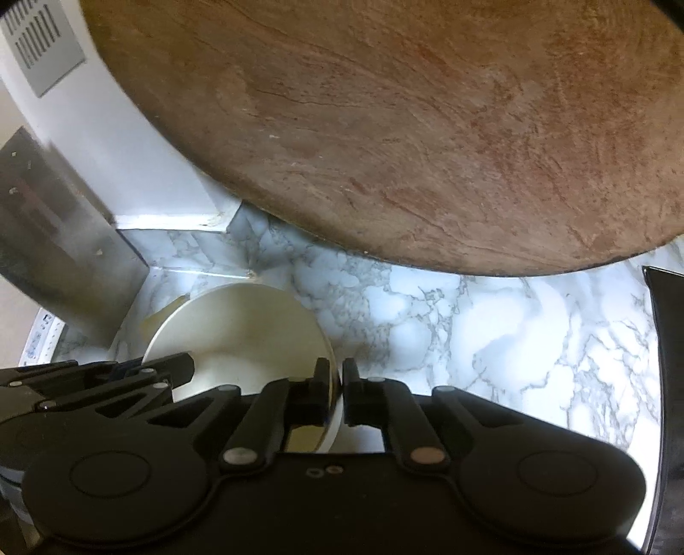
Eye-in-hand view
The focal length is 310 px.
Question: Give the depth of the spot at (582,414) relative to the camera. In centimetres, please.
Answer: 14.9

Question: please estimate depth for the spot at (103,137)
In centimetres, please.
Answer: 14.9

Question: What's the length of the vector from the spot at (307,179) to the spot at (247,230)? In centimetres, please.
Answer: 9.2

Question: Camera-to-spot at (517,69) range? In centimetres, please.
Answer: 8.0

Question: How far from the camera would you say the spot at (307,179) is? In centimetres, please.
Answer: 15.0

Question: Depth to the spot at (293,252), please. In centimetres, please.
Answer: 24.9

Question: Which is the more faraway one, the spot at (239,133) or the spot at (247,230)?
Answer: spot at (247,230)

